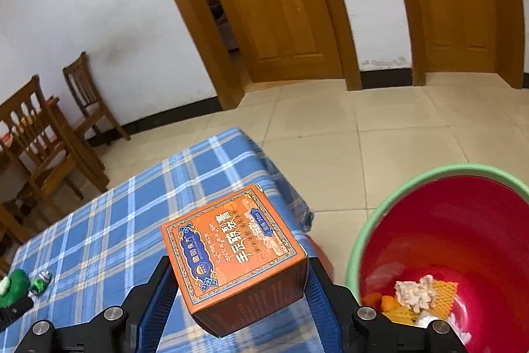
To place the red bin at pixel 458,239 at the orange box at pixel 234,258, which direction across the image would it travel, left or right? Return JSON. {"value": "left"}
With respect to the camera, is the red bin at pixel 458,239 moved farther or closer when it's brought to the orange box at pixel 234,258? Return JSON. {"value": "closer"}
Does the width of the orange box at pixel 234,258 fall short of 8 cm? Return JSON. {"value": true}
